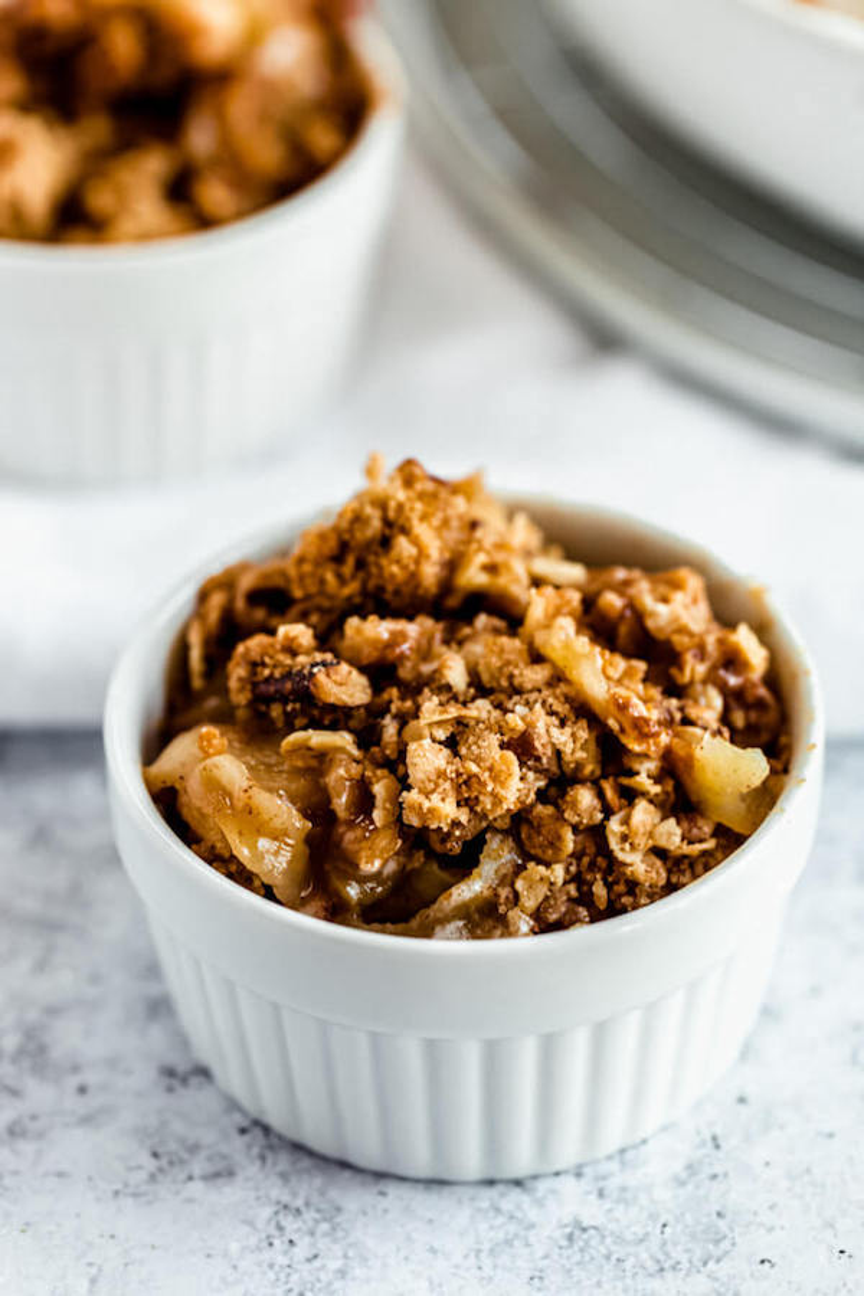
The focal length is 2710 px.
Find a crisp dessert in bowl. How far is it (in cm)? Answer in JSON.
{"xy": [462, 820], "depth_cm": 34.1}
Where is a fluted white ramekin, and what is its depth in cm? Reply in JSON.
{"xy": [468, 1001], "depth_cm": 33.5}
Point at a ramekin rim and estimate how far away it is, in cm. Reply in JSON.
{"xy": [426, 946], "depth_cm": 33.1}
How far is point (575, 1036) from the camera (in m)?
0.345
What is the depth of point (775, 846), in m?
0.346
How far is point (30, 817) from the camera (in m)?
0.420
